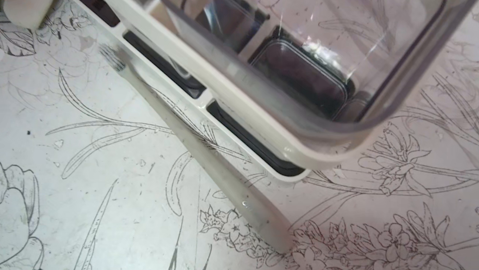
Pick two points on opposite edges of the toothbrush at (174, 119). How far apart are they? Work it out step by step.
Physical size ≈ 18.9 cm
Endpoints: (107, 45), (290, 247)
Size in pixels = sqrt((290 - 107)^2 + (247 - 45)^2) = 273 px
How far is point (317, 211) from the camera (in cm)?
16.5
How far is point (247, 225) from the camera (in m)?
0.17
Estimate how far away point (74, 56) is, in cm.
19.1
